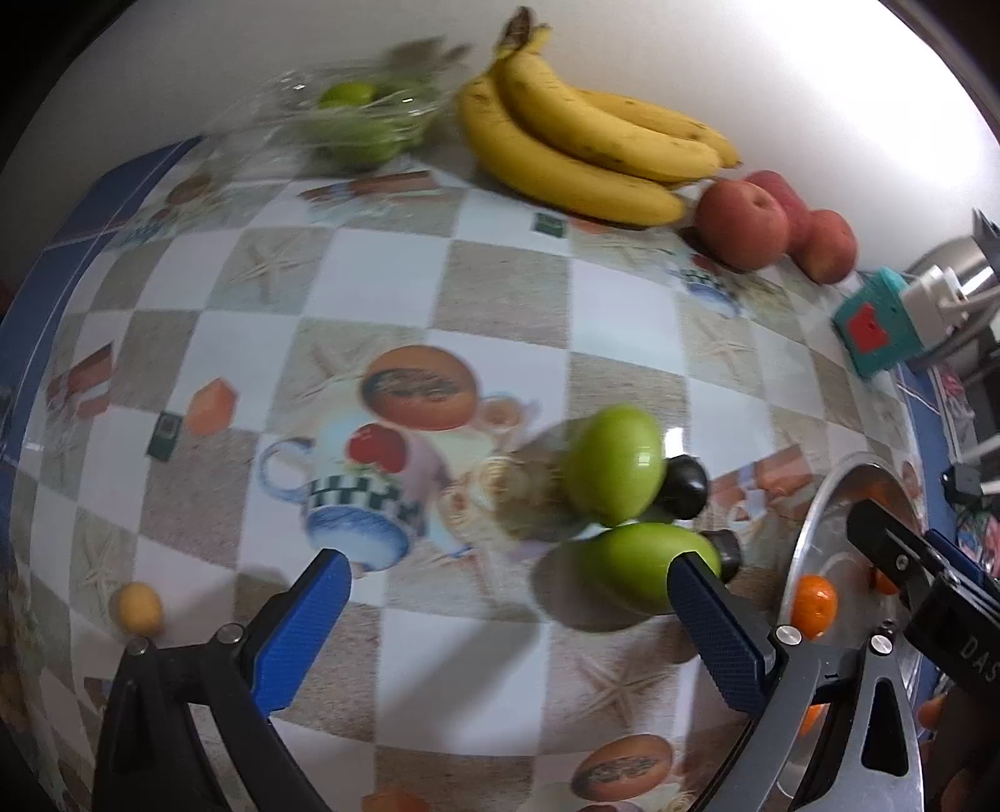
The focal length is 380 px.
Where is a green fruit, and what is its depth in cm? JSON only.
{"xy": [612, 463], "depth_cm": 13.1}
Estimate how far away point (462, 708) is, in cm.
12.6
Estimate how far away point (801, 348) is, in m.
0.224
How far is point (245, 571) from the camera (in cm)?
12.7
